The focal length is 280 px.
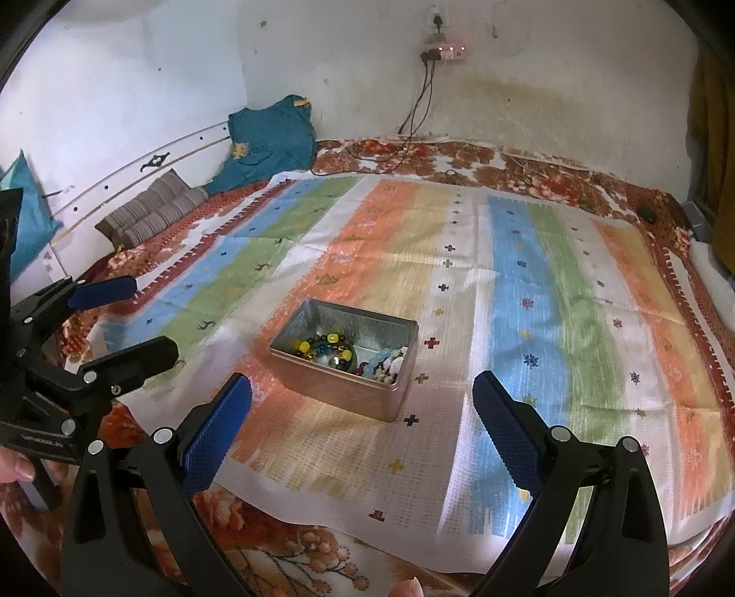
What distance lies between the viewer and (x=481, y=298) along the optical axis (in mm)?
408

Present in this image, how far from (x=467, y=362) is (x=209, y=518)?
32.6 cm

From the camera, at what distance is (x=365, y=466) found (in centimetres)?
23.6

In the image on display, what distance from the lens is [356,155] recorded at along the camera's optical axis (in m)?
0.98

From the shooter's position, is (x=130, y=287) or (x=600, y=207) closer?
(x=130, y=287)

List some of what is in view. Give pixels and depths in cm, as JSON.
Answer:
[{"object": "floral blanket", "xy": [460, 159], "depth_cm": 87.7}]

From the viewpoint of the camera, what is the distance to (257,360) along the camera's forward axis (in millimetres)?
345

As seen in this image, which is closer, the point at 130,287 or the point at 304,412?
the point at 130,287

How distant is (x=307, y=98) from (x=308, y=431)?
4.327 feet

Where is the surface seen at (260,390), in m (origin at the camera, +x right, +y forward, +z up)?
(-0.129, 0.313, -0.109)

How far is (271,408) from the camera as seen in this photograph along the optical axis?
293 millimetres

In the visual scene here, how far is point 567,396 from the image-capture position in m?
0.27

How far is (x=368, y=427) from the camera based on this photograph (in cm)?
27.4

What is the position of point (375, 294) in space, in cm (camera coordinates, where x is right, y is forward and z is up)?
(1.4, 43.9, 1.0)

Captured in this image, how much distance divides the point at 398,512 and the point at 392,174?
89.2 centimetres

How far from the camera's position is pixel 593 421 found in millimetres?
234

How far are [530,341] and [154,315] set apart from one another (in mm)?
623

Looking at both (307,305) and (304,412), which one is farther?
(307,305)
